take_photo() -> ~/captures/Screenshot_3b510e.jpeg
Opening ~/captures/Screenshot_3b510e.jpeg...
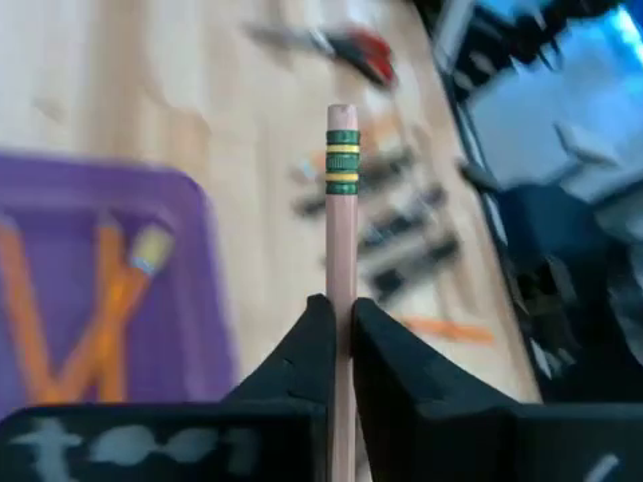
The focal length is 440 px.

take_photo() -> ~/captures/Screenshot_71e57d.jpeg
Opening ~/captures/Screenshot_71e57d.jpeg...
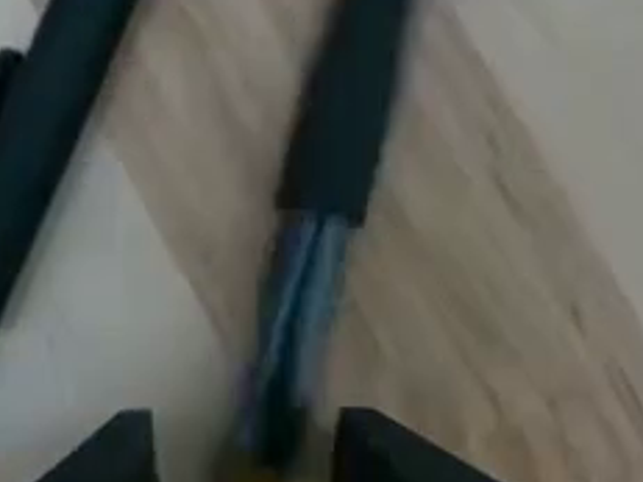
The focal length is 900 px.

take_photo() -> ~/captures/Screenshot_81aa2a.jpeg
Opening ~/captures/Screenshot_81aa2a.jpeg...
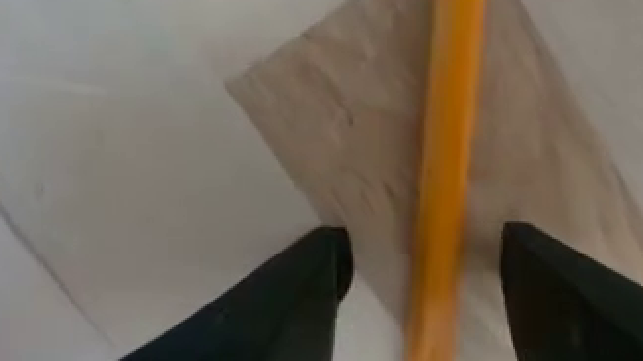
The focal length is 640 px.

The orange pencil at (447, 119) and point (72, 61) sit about 5.3 cm from each other.
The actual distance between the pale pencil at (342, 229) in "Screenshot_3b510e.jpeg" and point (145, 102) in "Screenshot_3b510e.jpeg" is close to 25.8 cm.
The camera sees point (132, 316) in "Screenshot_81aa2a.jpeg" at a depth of 10.3 cm.
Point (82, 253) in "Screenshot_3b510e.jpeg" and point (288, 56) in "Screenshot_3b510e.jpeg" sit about 27.4 cm from each other.
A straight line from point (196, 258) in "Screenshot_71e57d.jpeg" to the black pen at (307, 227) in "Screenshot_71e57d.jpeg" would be 1.4 cm long.
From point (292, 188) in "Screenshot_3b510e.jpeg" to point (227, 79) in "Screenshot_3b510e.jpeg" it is 10.6 cm.
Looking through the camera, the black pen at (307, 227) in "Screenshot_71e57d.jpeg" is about 11.0 cm away.
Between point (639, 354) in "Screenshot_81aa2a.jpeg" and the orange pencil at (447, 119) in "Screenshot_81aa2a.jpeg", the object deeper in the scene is the orange pencil at (447, 119) in "Screenshot_81aa2a.jpeg".
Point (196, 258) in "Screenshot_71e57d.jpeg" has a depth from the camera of 11.1 cm.
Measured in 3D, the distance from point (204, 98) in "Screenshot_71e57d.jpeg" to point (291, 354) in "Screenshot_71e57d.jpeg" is 3.4 cm.
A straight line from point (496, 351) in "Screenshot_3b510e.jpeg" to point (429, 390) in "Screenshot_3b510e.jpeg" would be 38.3 cm long.
